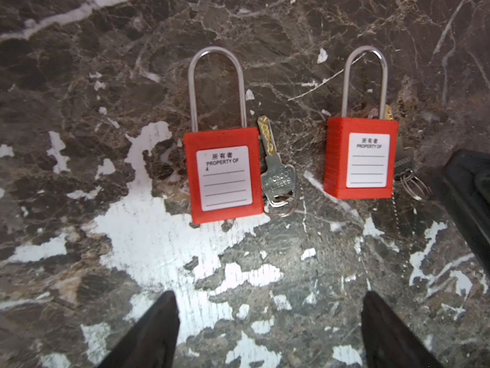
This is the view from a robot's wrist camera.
### Considering the red padlock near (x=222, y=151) and the silver shackle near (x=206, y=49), which is closer to the gripper's fingertip position? Answer in JSON.
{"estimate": "red padlock"}

### Which is closer to the robot gripper's fingertips: the marble, or the key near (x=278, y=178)? Answer in JSON.
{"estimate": "key"}

